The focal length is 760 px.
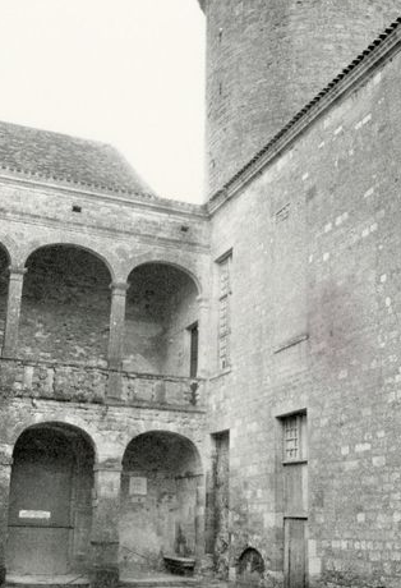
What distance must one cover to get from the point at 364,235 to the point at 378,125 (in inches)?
66.6

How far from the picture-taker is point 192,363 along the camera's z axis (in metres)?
18.7

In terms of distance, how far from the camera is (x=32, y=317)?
1900cm

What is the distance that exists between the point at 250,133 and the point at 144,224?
3.76 m

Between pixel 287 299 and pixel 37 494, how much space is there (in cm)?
795

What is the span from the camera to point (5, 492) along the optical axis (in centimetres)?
1467

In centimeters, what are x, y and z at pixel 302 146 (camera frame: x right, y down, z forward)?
(187, -272, 1389)

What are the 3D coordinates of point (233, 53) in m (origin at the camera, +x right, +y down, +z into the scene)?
(0.86, -6.40, 20.02)

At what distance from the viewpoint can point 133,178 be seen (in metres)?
21.0

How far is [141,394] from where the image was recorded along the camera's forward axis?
659 inches

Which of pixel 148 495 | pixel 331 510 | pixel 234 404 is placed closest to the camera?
pixel 331 510

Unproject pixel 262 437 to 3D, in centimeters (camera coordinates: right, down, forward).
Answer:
(115, 265, 1411)

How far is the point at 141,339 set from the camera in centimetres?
2034

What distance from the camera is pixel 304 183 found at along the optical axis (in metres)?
13.6

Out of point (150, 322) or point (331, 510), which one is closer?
point (331, 510)

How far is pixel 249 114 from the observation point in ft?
62.8

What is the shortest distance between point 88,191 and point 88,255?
215 centimetres

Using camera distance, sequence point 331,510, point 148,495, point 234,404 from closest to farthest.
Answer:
1. point 331,510
2. point 234,404
3. point 148,495

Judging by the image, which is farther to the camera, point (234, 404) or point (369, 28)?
point (369, 28)

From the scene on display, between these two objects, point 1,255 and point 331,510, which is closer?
point 331,510

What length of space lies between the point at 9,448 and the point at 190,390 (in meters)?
4.17

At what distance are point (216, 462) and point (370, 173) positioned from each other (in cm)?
769

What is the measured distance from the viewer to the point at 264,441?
1399cm
